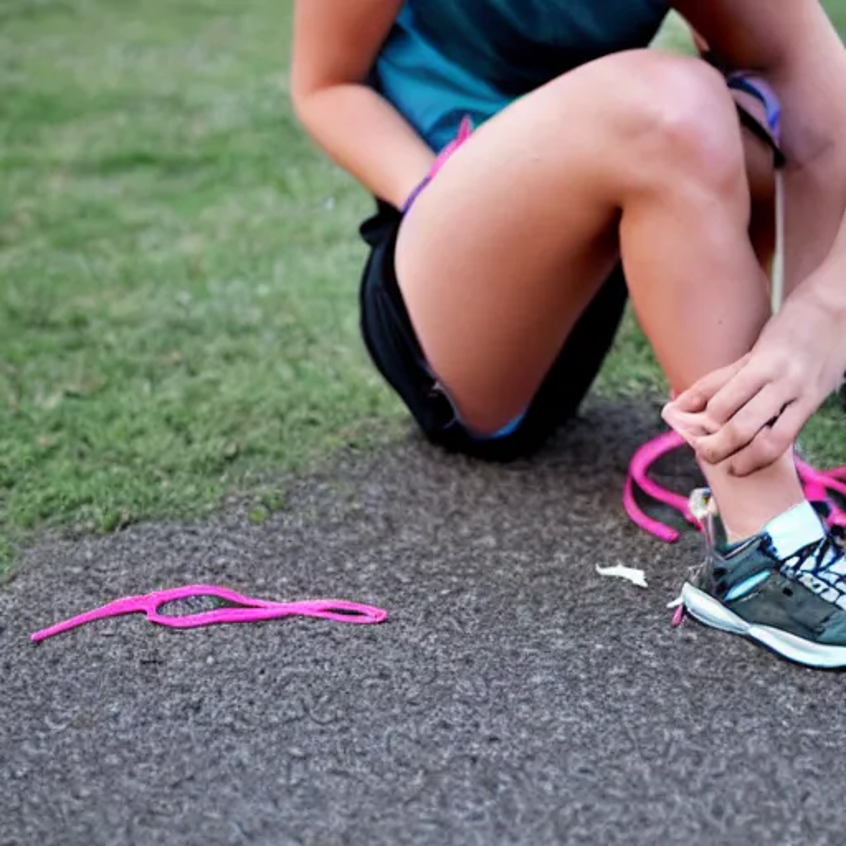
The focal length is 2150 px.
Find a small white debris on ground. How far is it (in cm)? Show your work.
Pixel: (625, 574)
Edges: (597, 567), (648, 585)
Size in pixels = √((648 - 597)² + (585 - 567)²) = 54 px
Real size ≈ 4.5 cm
Distance = focal length · real size / size in pixels = 2150 · 4.5 / 54 = 179.2 cm
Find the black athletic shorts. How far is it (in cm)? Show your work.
Pixel: (420, 380)
Edges: (361, 311), (582, 397)
Size in pixels = √((582 - 361)² + (397 - 311)²) = 237 px
Real size ≈ 21.8 cm
Distance = focal length · real size / size in pixels = 2150 · 21.8 / 237 = 197.8 cm
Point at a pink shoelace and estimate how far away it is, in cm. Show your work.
Pixel: (218, 615)
Edges: (30, 638), (380, 608)
Size in pixels = √((380 - 30)² + (638 - 608)²) = 351 px
Real size ≈ 28.4 cm
Distance = focal length · real size / size in pixels = 2150 · 28.4 / 351 = 174.0 cm
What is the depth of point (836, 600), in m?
1.641
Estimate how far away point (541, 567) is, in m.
1.816
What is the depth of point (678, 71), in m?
1.690
